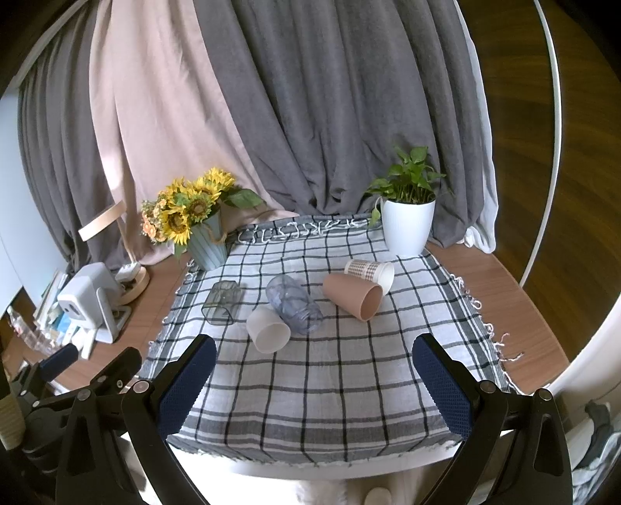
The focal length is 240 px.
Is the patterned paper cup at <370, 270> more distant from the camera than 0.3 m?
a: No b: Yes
b

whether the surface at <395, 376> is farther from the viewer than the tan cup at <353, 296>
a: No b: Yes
a

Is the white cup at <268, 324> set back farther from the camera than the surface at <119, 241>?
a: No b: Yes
a

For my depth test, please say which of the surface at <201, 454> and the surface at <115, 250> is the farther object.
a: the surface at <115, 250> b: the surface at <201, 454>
a

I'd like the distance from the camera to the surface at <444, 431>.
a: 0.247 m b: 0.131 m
a

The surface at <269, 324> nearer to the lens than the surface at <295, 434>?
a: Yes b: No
b

